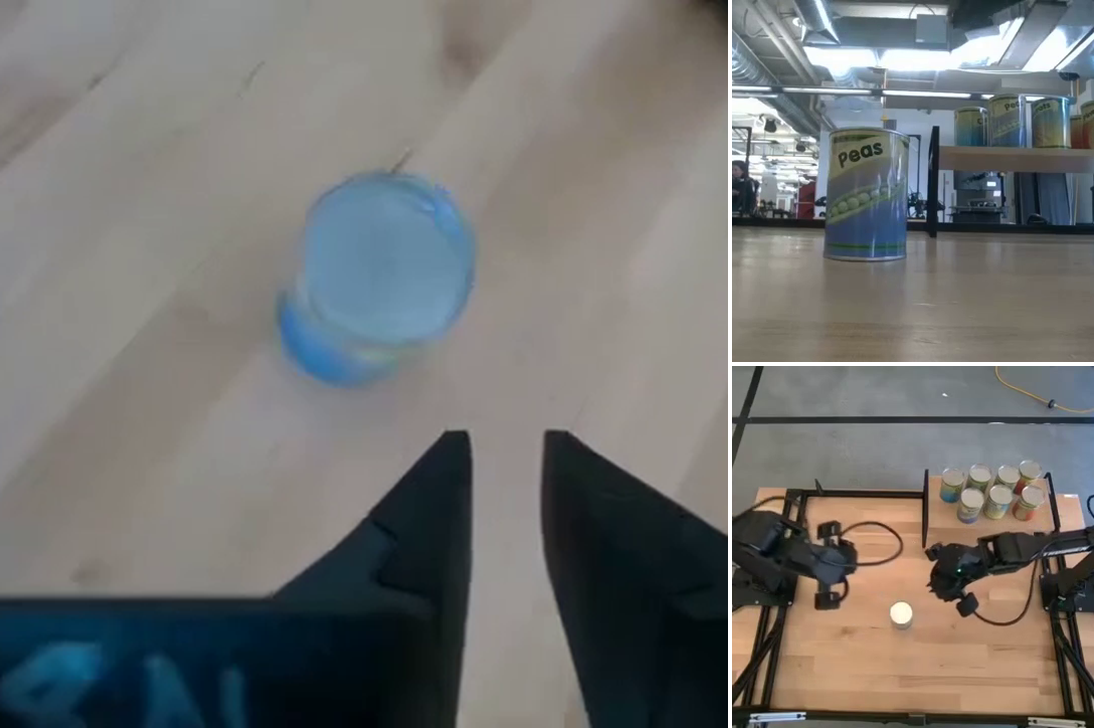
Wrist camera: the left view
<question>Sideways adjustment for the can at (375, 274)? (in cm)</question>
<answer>Best guess: 3.3 cm left.</answer>
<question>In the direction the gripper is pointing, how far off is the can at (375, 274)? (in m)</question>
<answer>Something like 0.145 m.</answer>
